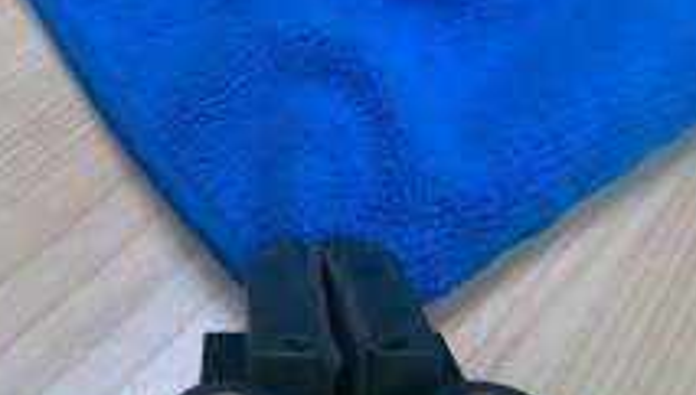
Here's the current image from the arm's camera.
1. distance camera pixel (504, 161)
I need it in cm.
11.7
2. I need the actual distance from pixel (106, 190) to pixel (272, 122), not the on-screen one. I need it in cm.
3.8
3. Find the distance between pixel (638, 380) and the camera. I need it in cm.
13.3
